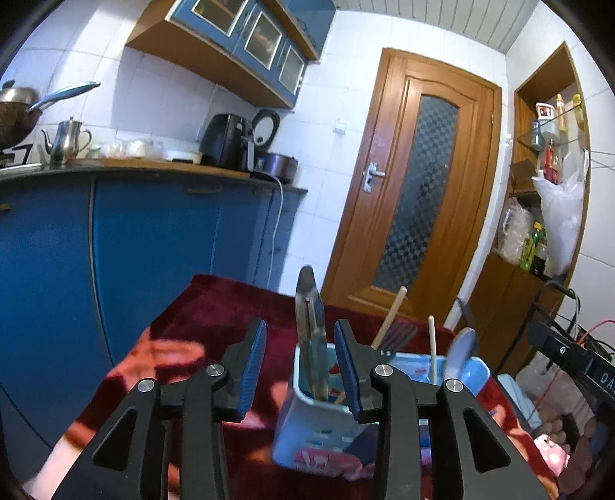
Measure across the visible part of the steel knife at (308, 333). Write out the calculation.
True size ≈ 1.9 cm
Endpoints: (297, 335), (325, 332)
Size in the image = √((325 − 297)² + (335 − 332)²) = 28 px
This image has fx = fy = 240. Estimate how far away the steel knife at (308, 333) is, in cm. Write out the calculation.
Distance from the camera = focal length × true size ÷ size in the image = 240 × 1.9 ÷ 28 = 16.3 cm
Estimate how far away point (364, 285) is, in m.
1.448
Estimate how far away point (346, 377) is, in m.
0.084
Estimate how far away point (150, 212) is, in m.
0.508
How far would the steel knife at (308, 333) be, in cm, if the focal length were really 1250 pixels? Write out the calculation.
Distance from the camera = focal length × true size ÷ size in the image = 1250 × 1.9 ÷ 28 = 84.8 cm
